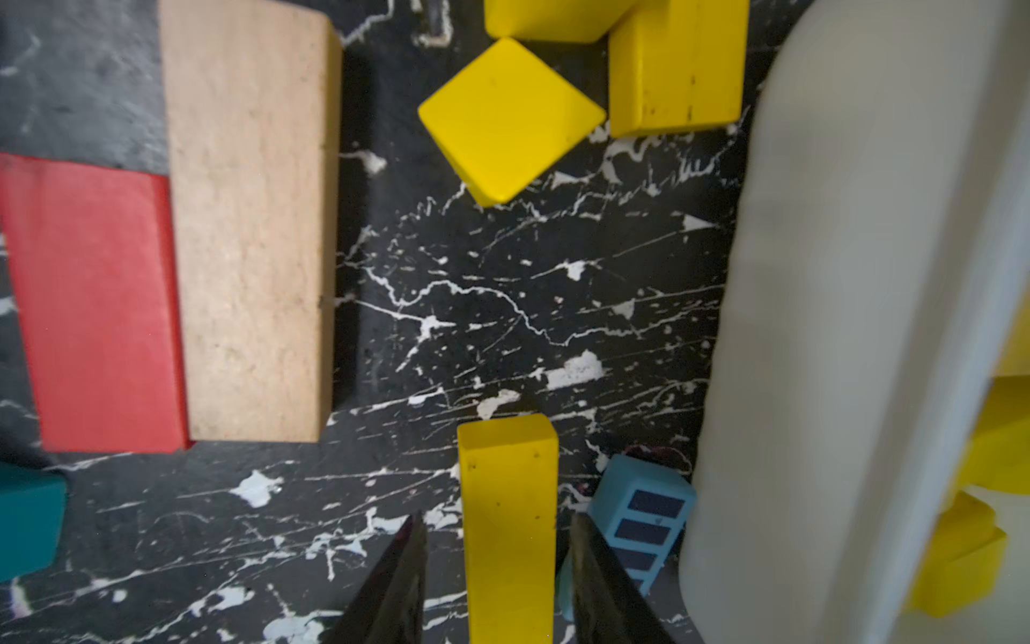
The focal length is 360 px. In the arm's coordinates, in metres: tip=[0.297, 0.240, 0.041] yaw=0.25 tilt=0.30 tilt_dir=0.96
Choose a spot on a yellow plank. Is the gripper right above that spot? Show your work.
Yellow plank: pixel (506, 450)
Spot straight below the gripper: (492, 496)
Gap right in the picture ≈ 0.003 m
Gap up in the picture ≈ 0.014 m
Picture right, in the arm's axes = (cos(yaw), sin(yaw)) = (cos(0.25), sin(0.25)) = (0.969, 0.247)
Picture up, in the arm's axes = (-sin(yaw), cos(yaw)) = (-0.247, 0.969)
Move = gap right · picture right + gap up · picture up = 0.003 · (0.969, 0.247) + 0.014 · (-0.247, 0.969) = (-0.001, 0.014) m
New position = tip + move = (0.297, 0.240) + (-0.001, 0.014) = (0.296, 0.254) m
Distance to move = √((-0.001)² + 0.014²) = 0.014 m
Lined up (within 0.02 m)? 0.014 < 0.02, so yes
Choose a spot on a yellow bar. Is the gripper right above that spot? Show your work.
Yellow bar: pixel (677, 43)
Spot straight below the gripper: (492, 496)
Gap right in the picture ≈ 0.043 m
Gap up in the picture ≈ 0.111 m
Picture right, in the arm's axes = (cos(yaw), sin(yaw)) = (cos(0.25), sin(0.25)) = (0.969, 0.247)
Picture up, in the arm's axes = (-sin(yaw), cos(yaw)) = (-0.247, 0.969)
Move = gap right · picture right + gap up · picture up = 0.043 · (0.969, 0.247) + 0.111 · (-0.247, 0.969) = (0.014, 0.118) m
New position = tip + move = (0.297, 0.240) + (0.014, 0.118) = (0.311, 0.358) m
Distance to move = √(0.014² + 0.118²) = 0.119 m
Lined up (within 0.02 m)? 0.119 ≥ 0.02, so no
